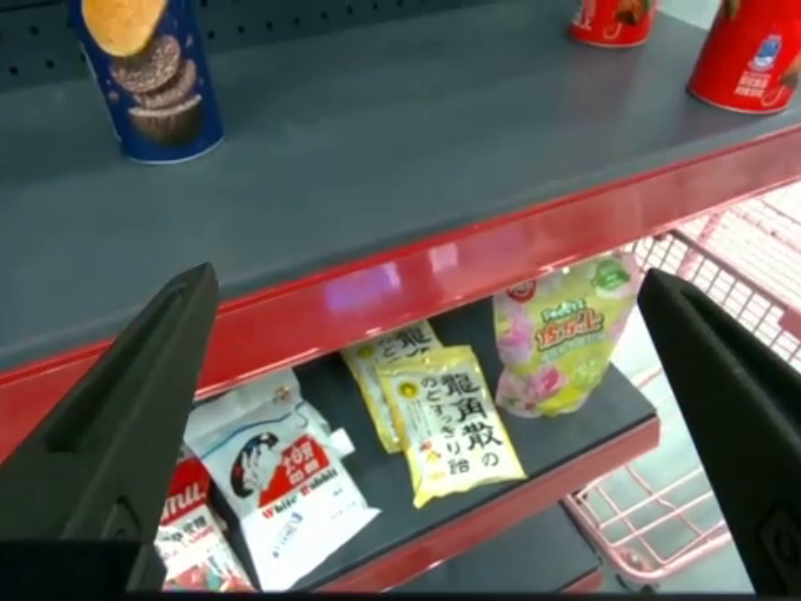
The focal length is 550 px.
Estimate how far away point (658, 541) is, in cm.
105.9
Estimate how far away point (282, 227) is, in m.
0.281
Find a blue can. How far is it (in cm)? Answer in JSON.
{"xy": [142, 40], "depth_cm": 28.2}
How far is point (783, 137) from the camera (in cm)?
36.8
